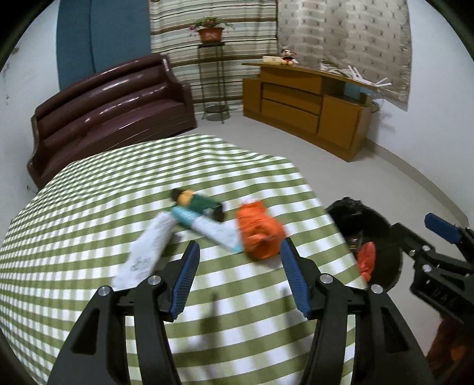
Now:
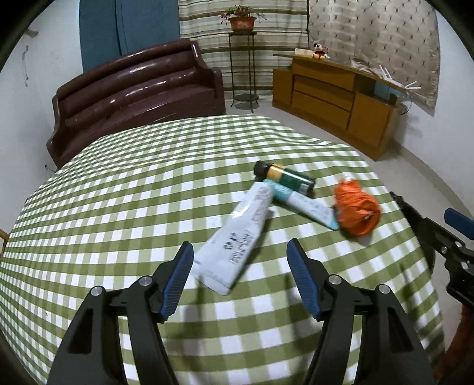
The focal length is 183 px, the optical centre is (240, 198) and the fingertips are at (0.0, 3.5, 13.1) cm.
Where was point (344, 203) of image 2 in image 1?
[240, 228]
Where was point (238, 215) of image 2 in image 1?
[142, 242]
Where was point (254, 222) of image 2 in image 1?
[153, 248]
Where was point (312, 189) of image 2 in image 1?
[222, 211]
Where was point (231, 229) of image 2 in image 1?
[137, 254]
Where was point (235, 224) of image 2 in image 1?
[139, 250]
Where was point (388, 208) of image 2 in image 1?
[312, 224]
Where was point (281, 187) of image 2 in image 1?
[188, 213]
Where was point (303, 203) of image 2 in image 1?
[207, 228]
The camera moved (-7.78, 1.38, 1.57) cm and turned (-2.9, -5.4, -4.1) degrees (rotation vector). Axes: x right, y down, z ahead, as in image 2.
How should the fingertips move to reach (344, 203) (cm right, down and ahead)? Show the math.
In image 1: (240, 228)
Lens distortion: too large to triangulate
Estimated depth ≈ 14.3 cm
Right of the camera ≈ 9.2 cm
Down from the camera ≈ 0.4 cm
Offset = (right, down, depth) − fingertips = (9.2, 0.4, 14.3) − (0.0, 3.5, 13.1) = (9.2, -3.1, 1.2) cm
Would closing now pinch that exact spot? no
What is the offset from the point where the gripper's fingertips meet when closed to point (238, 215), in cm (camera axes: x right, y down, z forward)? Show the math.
In image 1: (142, 242)
Lens distortion: too large to triangulate
Estimated depth ≈ 14.3 cm
Right of the camera = (x − centre x) × depth / focal length = (238 − 240) × 14.3 / 183 = -0.2 cm
Down from the camera = (y − centre y) × depth / focal length = (215 − 198) × 14.3 / 183 = 1.3 cm
Offset = (right, down, depth) − fingertips = (-0.2, 1.3, 14.3) − (0.0, 3.5, 13.1) = (-0.2, -2.2, 1.2) cm
Would closing now pinch that exact spot? no
